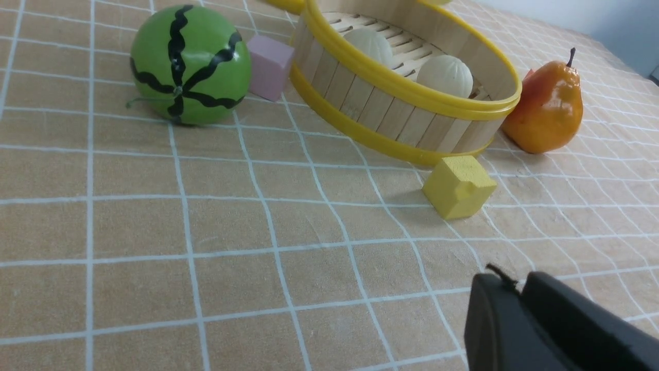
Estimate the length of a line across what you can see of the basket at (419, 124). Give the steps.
True size: about 19.9 cm
Opposite edges: (294, 31), (503, 119)
Size in the image = sqrt((503 - 294)^2 + (119 - 31)^2) = 227 px
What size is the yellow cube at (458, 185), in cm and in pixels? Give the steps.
True size: about 4.9 cm
Opposite edges: (435, 209), (480, 164)
Size in the image = sqrt((480 - 435)^2 + (209 - 164)^2) = 64 px
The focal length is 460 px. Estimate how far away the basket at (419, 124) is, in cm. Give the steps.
Distance from the camera = focal length * true size / size in the image = 460 * 19.9 / 227 = 40.3 cm
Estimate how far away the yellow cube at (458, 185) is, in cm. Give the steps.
Distance from the camera = focal length * true size / size in the image = 460 * 4.9 / 64 = 35.2 cm
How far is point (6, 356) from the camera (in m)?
0.188
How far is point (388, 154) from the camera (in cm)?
40.4
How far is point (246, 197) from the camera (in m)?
0.307
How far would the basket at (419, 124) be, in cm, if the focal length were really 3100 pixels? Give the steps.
Distance from the camera = focal length * true size / size in the image = 3100 * 19.9 / 227 = 271.8 cm
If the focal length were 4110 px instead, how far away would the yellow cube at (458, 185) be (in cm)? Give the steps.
Distance from the camera = focal length * true size / size in the image = 4110 * 4.9 / 64 = 314.7 cm
